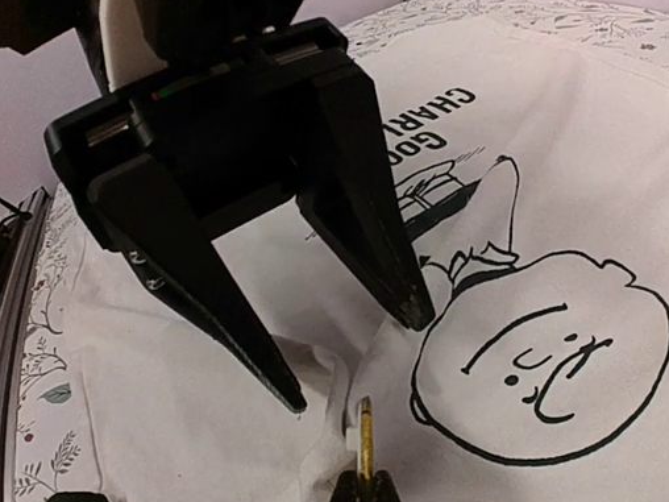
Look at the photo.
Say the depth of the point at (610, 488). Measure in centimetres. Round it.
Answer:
around 10 centimetres
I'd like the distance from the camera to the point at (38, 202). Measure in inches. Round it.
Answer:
around 23 inches
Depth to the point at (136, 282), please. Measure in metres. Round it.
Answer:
around 0.28 metres
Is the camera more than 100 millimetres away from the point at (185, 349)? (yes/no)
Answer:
yes
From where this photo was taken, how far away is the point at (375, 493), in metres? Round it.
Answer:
around 0.08 metres
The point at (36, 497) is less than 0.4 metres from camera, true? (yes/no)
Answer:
yes
